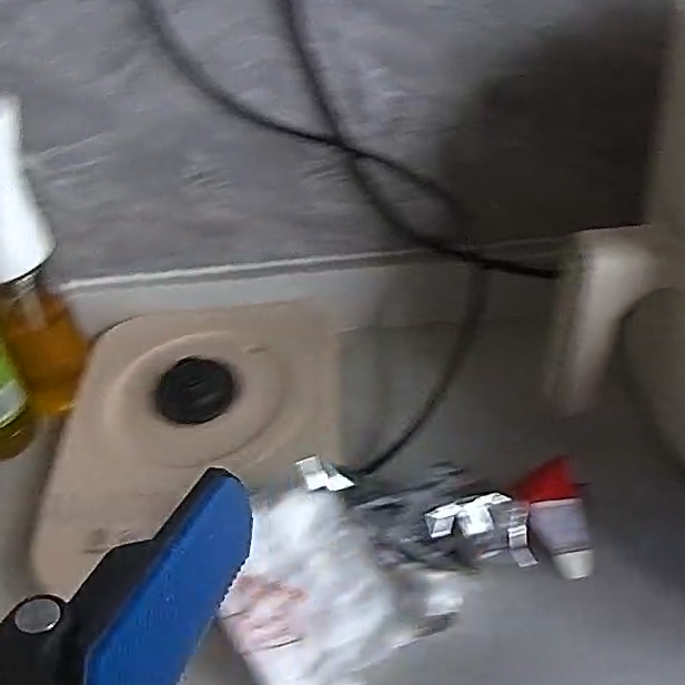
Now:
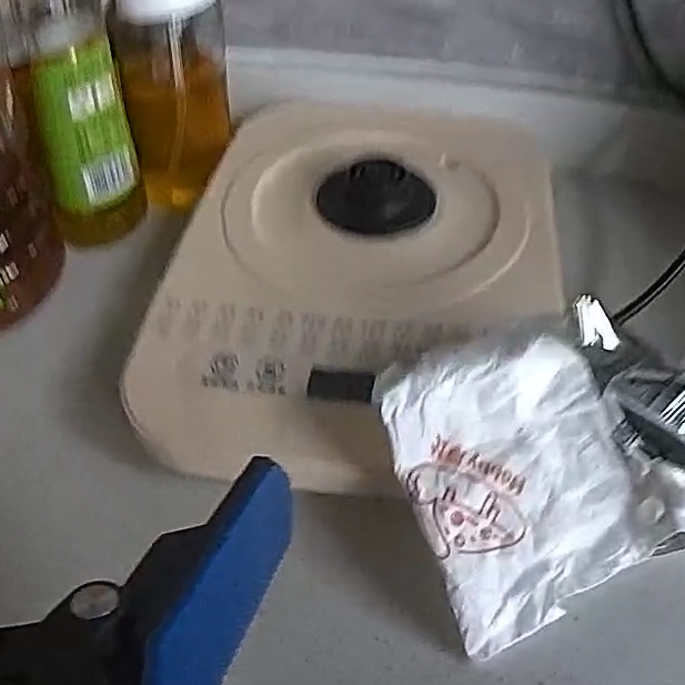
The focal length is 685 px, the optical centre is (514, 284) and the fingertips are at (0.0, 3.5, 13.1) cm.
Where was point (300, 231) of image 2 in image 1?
[141, 428]
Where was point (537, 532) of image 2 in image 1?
[319, 629]
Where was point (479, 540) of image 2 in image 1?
[273, 639]
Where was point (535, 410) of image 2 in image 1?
[302, 540]
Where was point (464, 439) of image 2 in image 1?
[255, 568]
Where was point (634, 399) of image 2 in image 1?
[374, 521]
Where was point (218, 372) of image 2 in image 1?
[96, 543]
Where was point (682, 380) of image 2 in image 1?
[410, 501]
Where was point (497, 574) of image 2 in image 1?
[292, 662]
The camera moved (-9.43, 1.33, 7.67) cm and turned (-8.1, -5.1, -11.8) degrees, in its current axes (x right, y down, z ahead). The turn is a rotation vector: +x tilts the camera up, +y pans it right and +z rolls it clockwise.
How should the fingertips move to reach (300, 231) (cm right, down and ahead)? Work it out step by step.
Same point in image 1: (141, 428)
Lens distortion: too large to triangulate
Estimated depth ≈ 29.2 cm
Right of the camera ≈ -9.5 cm
Down from the camera ≈ -2.3 cm
Offset = (right, down, depth) - fingertips = (-9.5, -2.3, 29.2) - (0.0, 3.5, 13.1) = (-9.5, -5.8, 16.1) cm
Would the fingertips close on that exact spot? no
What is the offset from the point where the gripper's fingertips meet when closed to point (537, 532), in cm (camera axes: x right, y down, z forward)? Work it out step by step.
Same point in image 1: (319, 629)
Lens distortion: too large to triangulate
Estimated depth ≈ 21.5 cm
Right of the camera ≈ 0.8 cm
Down from the camera ≈ 8.2 cm
Offset = (right, down, depth) - fingertips = (0.8, 8.2, 21.5) - (0.0, 3.5, 13.1) = (0.8, 4.7, 8.4) cm
Would the fingertips close on that exact spot? no
